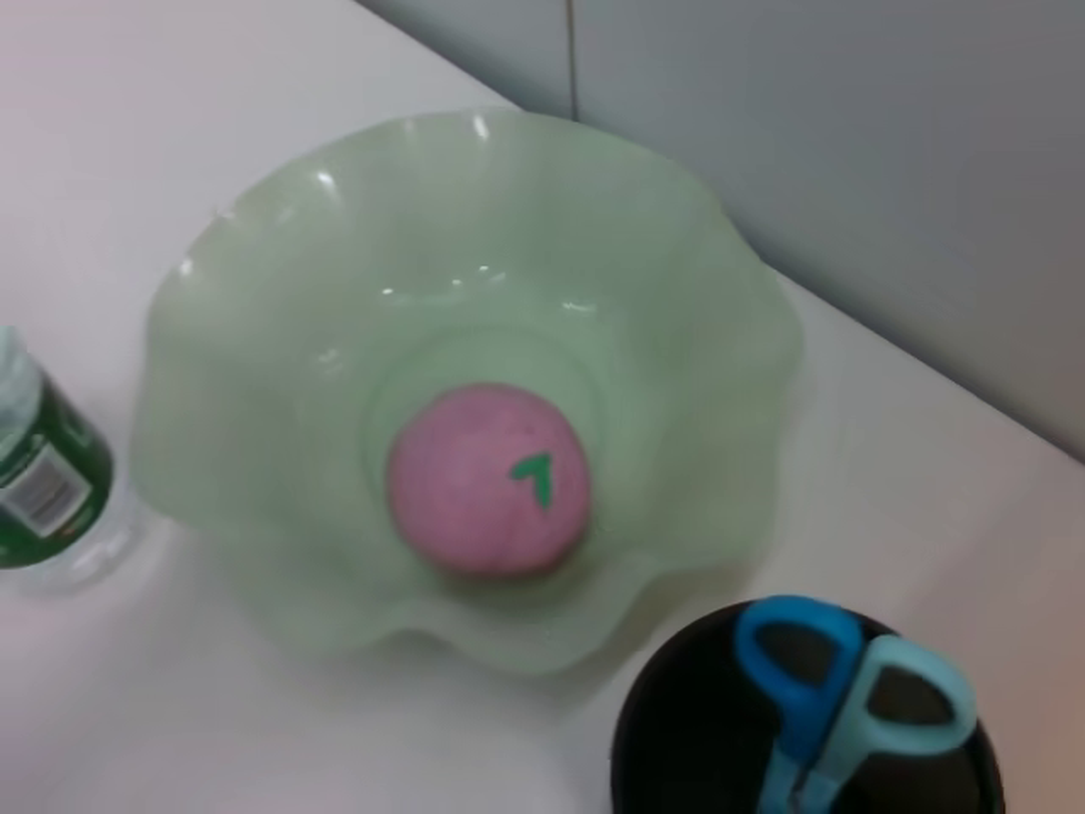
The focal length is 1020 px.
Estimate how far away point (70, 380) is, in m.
0.403
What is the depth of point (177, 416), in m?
0.339
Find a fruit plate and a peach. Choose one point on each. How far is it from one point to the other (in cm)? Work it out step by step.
Fruit plate: pixel (255, 324), depth ≈ 37.3 cm
Peach: pixel (489, 479), depth ≈ 31.0 cm
Difference across the image ≈ 10.3 cm
Depth difference = 37.3 - 31.0 = 6.3 cm
Straight-line distance = √(difference across the image² + depth difference²) = √(10.3² + 6.3²) = 12.1 cm
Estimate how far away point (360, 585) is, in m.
0.348
